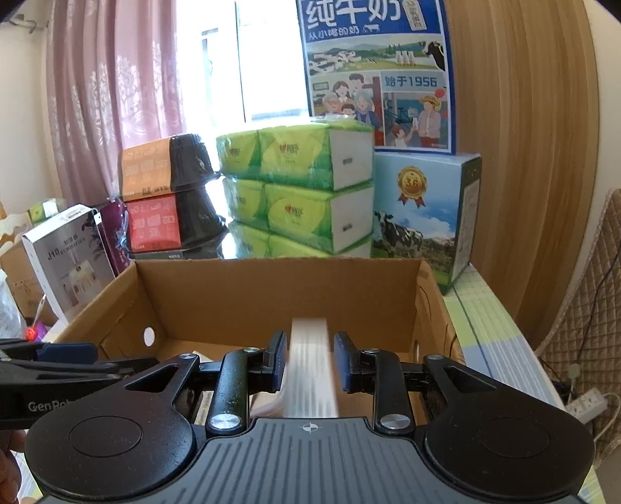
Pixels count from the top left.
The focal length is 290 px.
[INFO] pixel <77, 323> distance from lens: 8.5 inches.
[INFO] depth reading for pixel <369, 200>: 15.5 inches.
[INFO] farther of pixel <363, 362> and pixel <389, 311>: Pixel <389, 311>.
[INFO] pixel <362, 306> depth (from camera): 11.6 inches.
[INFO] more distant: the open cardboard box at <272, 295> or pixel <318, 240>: Pixel <318, 240>.
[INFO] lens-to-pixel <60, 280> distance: 13.9 inches.
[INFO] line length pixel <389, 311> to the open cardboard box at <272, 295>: 4.8 inches.
